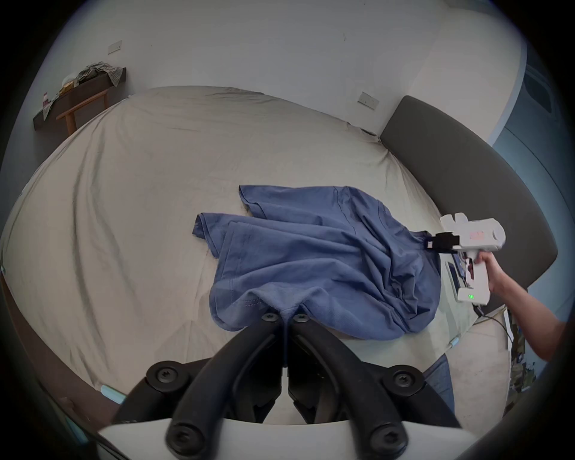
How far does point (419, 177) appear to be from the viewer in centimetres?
83.2

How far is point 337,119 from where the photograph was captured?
1097 mm

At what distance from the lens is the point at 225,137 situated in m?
0.423

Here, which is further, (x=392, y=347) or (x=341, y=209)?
(x=341, y=209)

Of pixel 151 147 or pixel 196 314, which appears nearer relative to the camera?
pixel 196 314

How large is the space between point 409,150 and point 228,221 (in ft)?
4.141

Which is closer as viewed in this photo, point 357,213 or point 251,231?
point 251,231

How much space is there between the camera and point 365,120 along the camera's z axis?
1.130m

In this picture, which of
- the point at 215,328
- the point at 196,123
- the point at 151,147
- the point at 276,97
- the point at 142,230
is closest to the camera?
the point at 215,328

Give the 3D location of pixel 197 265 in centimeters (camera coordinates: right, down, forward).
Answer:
(-12.1, 4.6, 20.6)

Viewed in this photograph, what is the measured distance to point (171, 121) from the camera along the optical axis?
1.375ft

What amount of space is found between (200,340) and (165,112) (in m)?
0.777

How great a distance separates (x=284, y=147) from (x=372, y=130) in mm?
1205

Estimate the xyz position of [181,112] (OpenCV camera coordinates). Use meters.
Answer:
(-0.421, -0.468, 0.478)

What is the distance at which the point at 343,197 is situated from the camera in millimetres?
383

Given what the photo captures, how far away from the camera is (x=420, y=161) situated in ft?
2.662

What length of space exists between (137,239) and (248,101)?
35.23 inches

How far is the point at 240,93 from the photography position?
0.836 metres

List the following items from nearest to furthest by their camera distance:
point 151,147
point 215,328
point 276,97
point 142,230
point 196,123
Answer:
point 215,328, point 142,230, point 151,147, point 196,123, point 276,97

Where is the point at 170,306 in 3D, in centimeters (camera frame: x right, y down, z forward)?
(-14.2, 9.2, 16.3)

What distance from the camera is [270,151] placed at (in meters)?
0.436

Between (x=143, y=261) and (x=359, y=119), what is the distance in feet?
5.134

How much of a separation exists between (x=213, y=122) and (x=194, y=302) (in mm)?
561
